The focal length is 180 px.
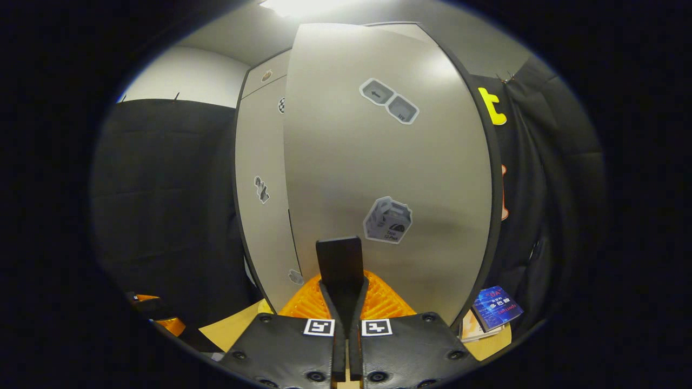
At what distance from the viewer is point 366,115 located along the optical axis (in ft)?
0.484

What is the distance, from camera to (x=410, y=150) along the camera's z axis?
0.145 meters

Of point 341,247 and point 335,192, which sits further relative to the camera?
point 335,192

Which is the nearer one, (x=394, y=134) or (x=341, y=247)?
(x=341, y=247)

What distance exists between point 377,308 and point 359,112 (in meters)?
0.181

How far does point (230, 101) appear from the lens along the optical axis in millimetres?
1474

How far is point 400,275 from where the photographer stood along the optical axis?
0.159 meters

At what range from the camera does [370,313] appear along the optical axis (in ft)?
0.251

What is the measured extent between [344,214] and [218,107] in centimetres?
132.8

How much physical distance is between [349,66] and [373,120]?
0.088 meters

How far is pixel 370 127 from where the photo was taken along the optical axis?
0.149 m

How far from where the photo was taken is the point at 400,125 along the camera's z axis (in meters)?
0.143

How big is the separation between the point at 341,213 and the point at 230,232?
996 mm

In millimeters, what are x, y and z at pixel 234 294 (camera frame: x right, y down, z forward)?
(-686, 659, 721)

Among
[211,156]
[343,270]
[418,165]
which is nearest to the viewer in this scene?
[343,270]

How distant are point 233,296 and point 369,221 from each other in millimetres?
1107

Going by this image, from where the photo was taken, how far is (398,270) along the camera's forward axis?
0.159m

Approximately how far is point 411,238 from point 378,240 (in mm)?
32

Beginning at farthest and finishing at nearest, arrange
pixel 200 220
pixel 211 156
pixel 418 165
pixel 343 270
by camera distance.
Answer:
1. pixel 211 156
2. pixel 200 220
3. pixel 418 165
4. pixel 343 270

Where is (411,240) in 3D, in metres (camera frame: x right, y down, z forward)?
(0.061, 0.046, 0.154)

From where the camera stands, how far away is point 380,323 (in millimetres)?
60

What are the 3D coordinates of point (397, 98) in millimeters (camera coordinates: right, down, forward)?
(49, -111, 139)

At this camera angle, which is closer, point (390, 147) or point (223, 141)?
point (390, 147)
